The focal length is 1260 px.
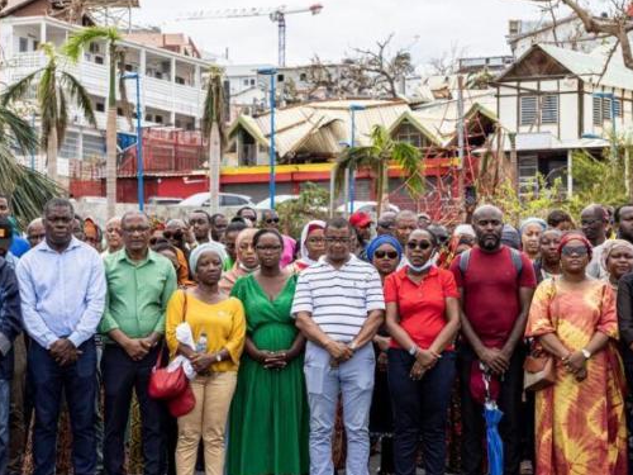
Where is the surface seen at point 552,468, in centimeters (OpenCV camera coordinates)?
(162, 158, 873)

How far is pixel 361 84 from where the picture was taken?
62850mm

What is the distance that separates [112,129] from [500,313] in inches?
873

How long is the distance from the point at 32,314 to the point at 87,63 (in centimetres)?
4914

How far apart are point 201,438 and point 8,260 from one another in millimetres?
1916

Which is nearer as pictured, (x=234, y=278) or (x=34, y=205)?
(x=234, y=278)

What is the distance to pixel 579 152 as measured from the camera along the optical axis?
145 ft

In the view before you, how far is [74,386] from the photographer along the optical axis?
875 centimetres

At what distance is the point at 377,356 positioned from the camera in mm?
9415

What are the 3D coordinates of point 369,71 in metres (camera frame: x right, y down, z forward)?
(2.58, -8.14, 61.79)

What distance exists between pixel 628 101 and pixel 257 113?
65.0 feet

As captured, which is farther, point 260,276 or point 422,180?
point 422,180

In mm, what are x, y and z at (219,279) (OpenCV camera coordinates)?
(-691, 298, 8972)

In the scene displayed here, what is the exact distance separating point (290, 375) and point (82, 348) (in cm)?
150

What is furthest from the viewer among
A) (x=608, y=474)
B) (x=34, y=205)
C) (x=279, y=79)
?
(x=279, y=79)

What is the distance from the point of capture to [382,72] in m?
60.5

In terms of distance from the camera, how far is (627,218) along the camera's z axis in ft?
34.0

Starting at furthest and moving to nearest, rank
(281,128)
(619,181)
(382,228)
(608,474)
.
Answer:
(281,128) → (619,181) → (382,228) → (608,474)

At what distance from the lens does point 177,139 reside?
5540 centimetres

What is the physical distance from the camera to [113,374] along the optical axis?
8.87 meters

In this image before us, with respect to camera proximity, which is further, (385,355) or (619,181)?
(619,181)

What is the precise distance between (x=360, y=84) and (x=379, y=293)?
5462 centimetres

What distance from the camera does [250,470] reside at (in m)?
9.06
